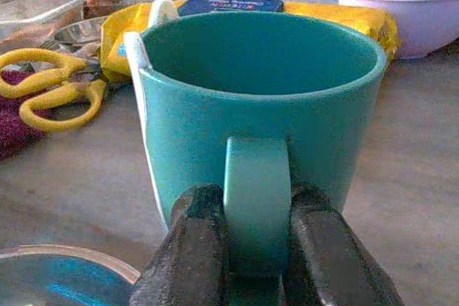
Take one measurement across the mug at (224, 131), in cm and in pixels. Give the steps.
Physical span ~ 7.1 cm
Edge pixels: (138, 106), (353, 168)
Apparent span = sqrt((353 - 138)**2 + (168 - 106)**2) = 224 px
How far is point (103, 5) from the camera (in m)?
0.573
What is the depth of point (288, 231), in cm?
7.7
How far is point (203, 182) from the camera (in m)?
0.103
